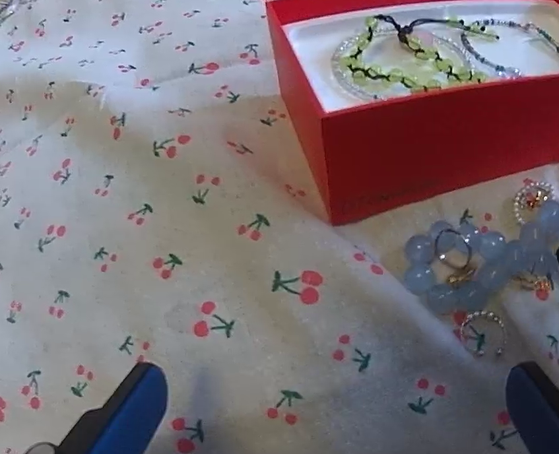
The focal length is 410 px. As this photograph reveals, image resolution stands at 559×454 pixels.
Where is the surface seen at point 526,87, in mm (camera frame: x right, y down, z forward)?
(85, -51, 118)

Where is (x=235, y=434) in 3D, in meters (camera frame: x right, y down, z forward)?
(-0.017, 0.069, 0.124)

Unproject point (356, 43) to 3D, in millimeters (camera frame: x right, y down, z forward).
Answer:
(32, -82, 166)

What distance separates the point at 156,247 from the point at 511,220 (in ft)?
0.492

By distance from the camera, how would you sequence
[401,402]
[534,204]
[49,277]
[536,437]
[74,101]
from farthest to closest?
[74,101], [49,277], [534,204], [401,402], [536,437]

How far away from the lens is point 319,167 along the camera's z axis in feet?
0.497

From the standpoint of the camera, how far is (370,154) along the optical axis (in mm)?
133

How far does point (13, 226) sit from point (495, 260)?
0.241m

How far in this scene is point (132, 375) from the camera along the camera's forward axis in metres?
0.101

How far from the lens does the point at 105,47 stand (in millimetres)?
256

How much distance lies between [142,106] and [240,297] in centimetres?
11.7

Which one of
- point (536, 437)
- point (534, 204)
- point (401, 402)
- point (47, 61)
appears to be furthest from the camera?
point (47, 61)

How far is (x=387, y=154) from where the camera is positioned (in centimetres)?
13.5

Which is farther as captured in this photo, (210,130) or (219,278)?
(210,130)

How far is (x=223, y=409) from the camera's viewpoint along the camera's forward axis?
0.129m

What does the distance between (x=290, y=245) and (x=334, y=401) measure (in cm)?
5.9

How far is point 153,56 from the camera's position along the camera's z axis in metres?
0.239

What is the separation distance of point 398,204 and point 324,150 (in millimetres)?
51

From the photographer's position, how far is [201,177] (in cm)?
16.8

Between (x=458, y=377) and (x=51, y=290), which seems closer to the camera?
(x=458, y=377)

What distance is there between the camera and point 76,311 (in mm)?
159

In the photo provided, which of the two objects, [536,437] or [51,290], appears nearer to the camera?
[536,437]

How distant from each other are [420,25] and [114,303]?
18.7cm
